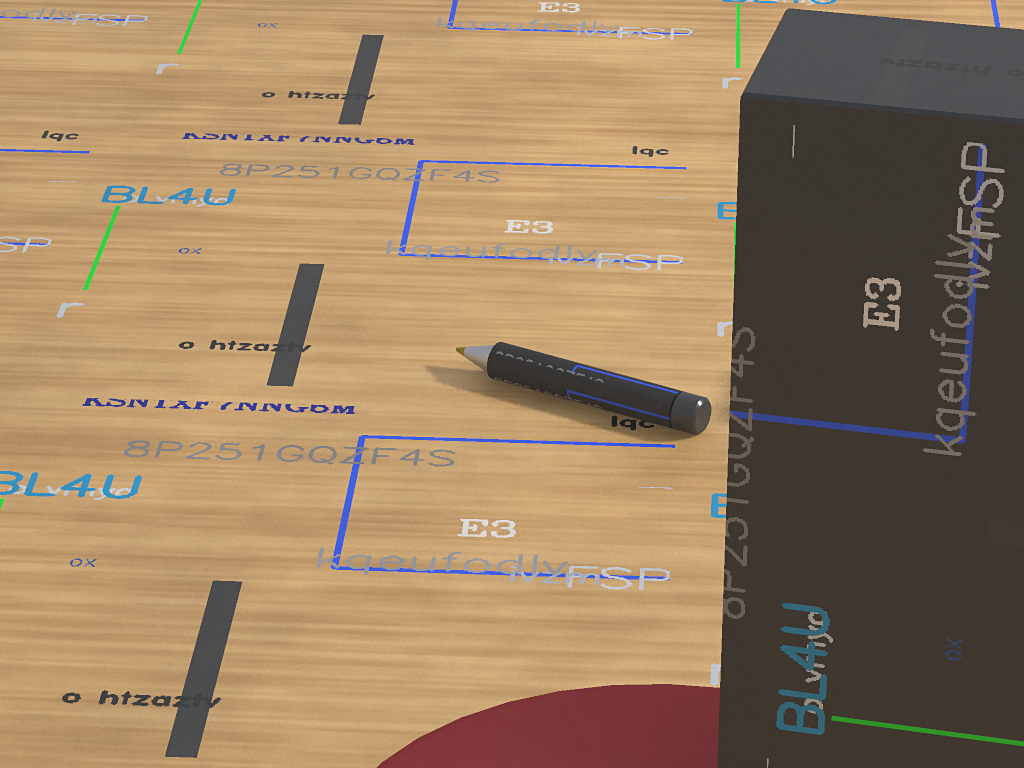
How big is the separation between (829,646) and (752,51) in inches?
34.13

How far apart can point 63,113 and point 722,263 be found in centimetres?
31.8

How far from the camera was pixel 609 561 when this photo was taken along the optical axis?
118.3cm

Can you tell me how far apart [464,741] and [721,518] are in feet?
0.643

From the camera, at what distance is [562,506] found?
1.217m

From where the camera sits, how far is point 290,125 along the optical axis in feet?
4.998

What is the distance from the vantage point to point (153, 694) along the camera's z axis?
1.106 meters

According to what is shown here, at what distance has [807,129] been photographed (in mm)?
712

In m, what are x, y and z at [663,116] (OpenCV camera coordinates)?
(0.066, -0.116, 1.534)

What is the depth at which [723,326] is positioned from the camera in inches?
52.98

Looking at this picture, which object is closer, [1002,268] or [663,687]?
[1002,268]

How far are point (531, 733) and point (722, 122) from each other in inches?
20.86

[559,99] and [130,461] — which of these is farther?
[559,99]

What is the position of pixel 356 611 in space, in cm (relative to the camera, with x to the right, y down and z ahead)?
(-5.1, 7.4, 115.3)

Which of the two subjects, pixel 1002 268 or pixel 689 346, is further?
pixel 689 346

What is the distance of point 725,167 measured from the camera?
1484mm

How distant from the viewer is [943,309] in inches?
28.41
